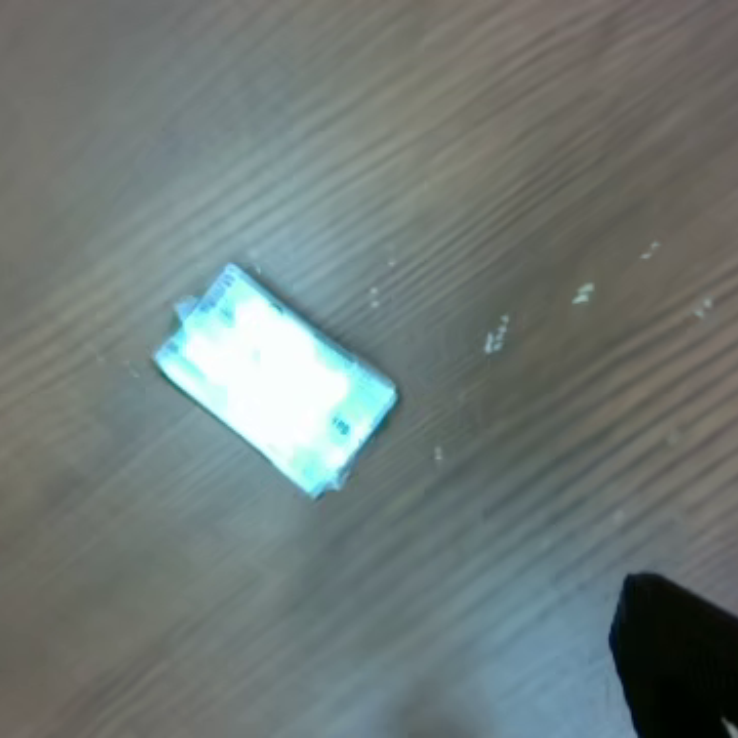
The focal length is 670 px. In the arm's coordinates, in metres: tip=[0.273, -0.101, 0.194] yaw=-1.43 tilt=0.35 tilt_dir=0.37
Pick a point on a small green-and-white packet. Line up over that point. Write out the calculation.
Small green-and-white packet: pixel (275, 384)
Spot straight below the gripper: (325, 418)
Error right in the picture ~ -0.019 m
Error up in the picture ~ 0.014 m
Picture right, in the arm's axes = (cos(yaw), sin(yaw)) = (cos(-1.43), sin(-1.43)) = (0.140, -0.990)
Picture up, in the arm's axes = (-sin(yaw), cos(yaw)) = (0.990, 0.140)
Move = error right * picture right + error up * picture up = -0.019 * (0.140, -0.990) + 0.014 * (0.990, 0.140) = (0.011, 0.021) m
New position = tip + move = (0.273, -0.101) + (0.011, 0.021) = (0.284, -0.080) m
Length of the move = sqrt(0.011**2 + 0.021**2) = 0.024 m
Already lined up (within 0.02 m)? 0.024 >= 0.02, so no
